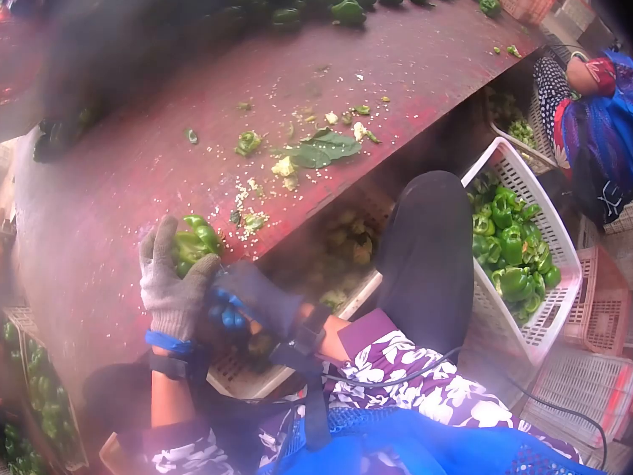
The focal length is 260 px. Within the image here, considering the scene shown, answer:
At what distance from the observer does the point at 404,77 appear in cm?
44.6

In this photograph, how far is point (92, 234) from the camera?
0.398 m

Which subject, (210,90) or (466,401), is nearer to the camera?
(466,401)

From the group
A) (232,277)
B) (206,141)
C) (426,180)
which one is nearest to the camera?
(426,180)

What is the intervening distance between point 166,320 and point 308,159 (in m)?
0.320

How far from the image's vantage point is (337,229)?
0.619 m

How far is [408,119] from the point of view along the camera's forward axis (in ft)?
1.398

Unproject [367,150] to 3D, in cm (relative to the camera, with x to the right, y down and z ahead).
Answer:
(8.6, -14.4, 40.9)

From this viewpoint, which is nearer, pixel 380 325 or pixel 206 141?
pixel 380 325

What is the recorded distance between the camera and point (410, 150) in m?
0.842

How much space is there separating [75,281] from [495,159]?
1.104 m

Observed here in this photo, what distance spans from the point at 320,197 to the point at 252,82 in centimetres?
29.5

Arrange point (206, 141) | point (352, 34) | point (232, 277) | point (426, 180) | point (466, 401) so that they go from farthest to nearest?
point (352, 34)
point (206, 141)
point (232, 277)
point (426, 180)
point (466, 401)

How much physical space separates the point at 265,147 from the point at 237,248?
179 mm

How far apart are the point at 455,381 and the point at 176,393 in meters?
0.339

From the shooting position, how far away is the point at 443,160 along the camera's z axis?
0.838 m

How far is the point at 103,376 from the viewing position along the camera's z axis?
0.866 feet

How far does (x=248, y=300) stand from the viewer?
29.9 cm

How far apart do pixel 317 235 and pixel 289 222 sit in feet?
0.692

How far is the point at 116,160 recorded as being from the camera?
17.00 inches

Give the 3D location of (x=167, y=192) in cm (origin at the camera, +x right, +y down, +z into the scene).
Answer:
(-26.9, -8.5, 41.3)

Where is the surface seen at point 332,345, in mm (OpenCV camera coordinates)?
(20, 125, 284)

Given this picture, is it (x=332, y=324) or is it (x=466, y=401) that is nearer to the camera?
(x=466, y=401)
